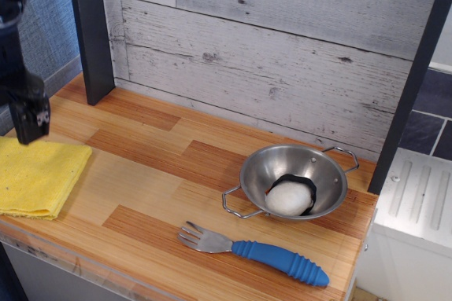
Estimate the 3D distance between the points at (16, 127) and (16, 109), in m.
0.026
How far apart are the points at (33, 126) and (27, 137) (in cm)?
1.2
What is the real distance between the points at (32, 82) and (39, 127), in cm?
5.2
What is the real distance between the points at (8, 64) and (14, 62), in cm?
0.5
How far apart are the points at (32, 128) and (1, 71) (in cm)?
5.6
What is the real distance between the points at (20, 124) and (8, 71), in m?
0.042
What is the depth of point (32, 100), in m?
0.363
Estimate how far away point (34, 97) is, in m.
0.362
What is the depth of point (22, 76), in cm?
37.5
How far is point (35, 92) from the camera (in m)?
0.365
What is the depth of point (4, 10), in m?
0.335
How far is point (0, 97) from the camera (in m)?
0.435
